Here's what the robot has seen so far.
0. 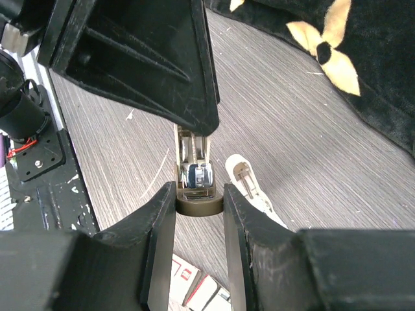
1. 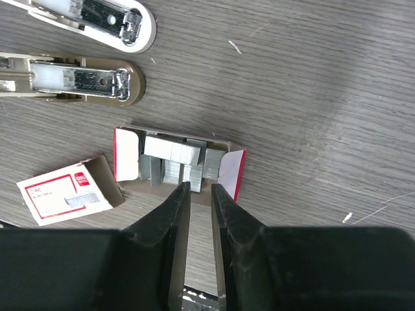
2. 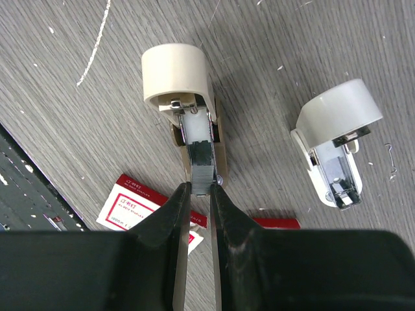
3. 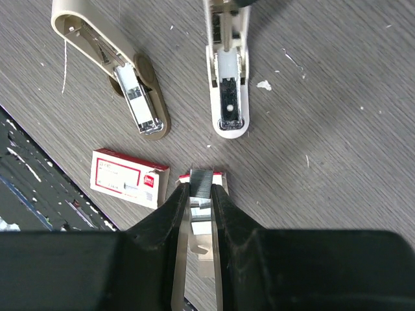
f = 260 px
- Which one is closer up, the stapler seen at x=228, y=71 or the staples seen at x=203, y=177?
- The staples
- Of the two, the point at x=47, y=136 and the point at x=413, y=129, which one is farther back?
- The point at x=47, y=136
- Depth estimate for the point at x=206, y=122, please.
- Around 20.4 centimetres
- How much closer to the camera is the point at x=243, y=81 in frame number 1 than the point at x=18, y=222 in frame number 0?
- 19.3 centimetres
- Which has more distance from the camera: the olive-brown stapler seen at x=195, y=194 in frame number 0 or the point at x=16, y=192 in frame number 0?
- The point at x=16, y=192 in frame number 0
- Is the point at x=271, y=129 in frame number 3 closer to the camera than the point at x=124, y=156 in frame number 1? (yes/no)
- No
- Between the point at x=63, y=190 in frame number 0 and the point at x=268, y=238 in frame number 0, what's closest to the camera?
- The point at x=268, y=238 in frame number 0
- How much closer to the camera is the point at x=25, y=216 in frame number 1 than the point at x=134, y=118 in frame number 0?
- 19.0 centimetres
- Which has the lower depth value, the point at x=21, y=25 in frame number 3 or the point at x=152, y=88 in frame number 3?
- The point at x=152, y=88 in frame number 3
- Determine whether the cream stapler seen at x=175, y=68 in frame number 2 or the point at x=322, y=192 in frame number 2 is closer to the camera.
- The cream stapler seen at x=175, y=68 in frame number 2
